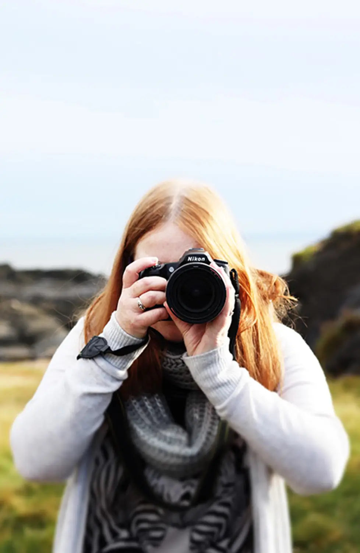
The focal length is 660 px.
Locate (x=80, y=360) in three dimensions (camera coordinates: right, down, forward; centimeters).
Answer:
(-22, 19, 148)

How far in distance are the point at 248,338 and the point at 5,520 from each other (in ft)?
5.65

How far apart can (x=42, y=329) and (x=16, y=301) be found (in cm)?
108

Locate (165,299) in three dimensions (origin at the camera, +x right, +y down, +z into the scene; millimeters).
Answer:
(-33, 54, 1517)

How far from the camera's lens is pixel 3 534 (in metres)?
2.69

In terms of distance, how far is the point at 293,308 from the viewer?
1837mm

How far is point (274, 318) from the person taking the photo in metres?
1.78

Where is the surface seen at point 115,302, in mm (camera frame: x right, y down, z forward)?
(-166, 67, 1688)

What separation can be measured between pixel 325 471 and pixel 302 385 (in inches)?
7.9

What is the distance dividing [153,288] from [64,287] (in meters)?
0.91

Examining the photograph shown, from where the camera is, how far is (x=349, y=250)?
6.65m

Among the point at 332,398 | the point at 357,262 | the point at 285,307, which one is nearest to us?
the point at 285,307

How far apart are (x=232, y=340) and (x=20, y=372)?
20.4ft

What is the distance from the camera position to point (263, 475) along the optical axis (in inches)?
60.9

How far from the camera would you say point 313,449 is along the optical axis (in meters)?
1.47

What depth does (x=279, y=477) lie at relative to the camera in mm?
1603

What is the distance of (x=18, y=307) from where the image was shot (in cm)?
1097

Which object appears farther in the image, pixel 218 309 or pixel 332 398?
pixel 332 398

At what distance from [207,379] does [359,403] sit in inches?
130

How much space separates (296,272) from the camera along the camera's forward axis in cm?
698

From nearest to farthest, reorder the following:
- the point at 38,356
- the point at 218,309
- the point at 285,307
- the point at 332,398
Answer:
the point at 218,309 < the point at 285,307 < the point at 332,398 < the point at 38,356

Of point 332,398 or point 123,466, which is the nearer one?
point 123,466

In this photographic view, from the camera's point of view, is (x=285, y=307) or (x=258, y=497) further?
(x=285, y=307)
